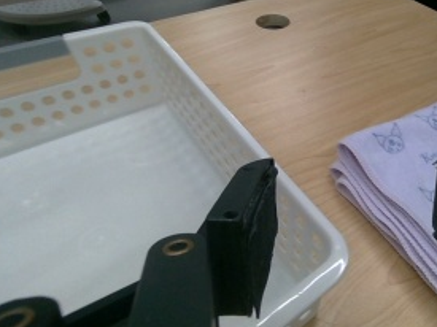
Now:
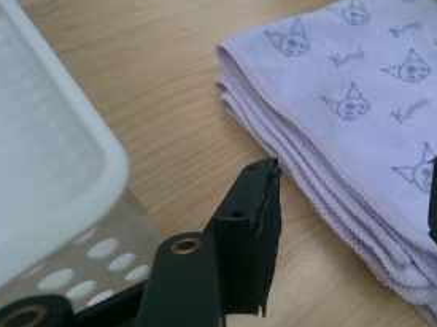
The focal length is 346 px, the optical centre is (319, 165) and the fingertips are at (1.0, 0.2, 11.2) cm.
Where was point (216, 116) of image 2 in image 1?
[330, 194]
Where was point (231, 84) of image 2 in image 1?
[348, 172]
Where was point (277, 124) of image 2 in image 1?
[387, 207]
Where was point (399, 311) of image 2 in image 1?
out of view
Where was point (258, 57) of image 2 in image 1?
[369, 154]
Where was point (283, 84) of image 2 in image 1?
[389, 176]
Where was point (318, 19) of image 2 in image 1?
[410, 124]
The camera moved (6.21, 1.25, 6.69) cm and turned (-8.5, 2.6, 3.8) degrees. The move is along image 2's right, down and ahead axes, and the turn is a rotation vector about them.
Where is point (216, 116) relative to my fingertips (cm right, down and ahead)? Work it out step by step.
Same point in image 1: (330, 194)
Lens distortion: small
Without the rotation = (330, 194) rotated by (8.5, -2.6, -3.8) degrees = (314, 142)
Parallax in x = 314 - 216 = 98 px
Pixels from centre = 314 - 319 = -5 px
Depth = (focal length * move right - pixels from centre * move ahead) / parallax = (346 * 6.21 - (-5) * 6.69) / 98 = (2148.66 - (-33.45)) / 98 = 2182.11 / 98 = 22.3 cm
Right of the camera = (x - centre x) * depth / focal length = (216 - 319) * 22.3 / 346 = -6.6 cm
Down from the camera = (y - centre y) * depth / focal length = (116 - 165) * 22.3 / 346 = -3.2 cm
From the fingertips = (right, down, depth) - fingertips = (-6.6, -3.2, 22.3) - (1.0, 0.2, 11.2) = (-7.6, -3.4, 11.1) cm
Between the fingers? no
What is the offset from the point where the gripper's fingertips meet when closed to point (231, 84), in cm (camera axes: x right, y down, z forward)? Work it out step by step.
Same point in image 1: (348, 172)
Lens distortion: small
Without the rotation = (348, 172) rotated by (8.5, -2.6, -3.8) degrees = (331, 119)
Parallax in x = 331 - 231 = 100 px
Pixels from centre = 331 - 319 = 12 px
Depth = (focal length * move right - pixels from centre * move ahead) / parallax = (346 * 6.21 - 12 * 6.69) / 100 = (2148.66 - 80.28) / 100 = 2068.38 / 100 = 20.7 cm
Right of the camera = (x - centre x) * depth / focal length = (231 - 319) * 20.7 / 346 = -5.3 cm
Down from the camera = (y - centre y) * depth / focal length = (84 - 165) * 20.7 / 346 = -4.8 cm
From the fingertips = (right, down, depth) - fingertips = (-5.3, -4.8, 20.7) - (1.0, 0.2, 11.2) = (-6.3, -5.0, 9.5) cm
Between the fingers? no
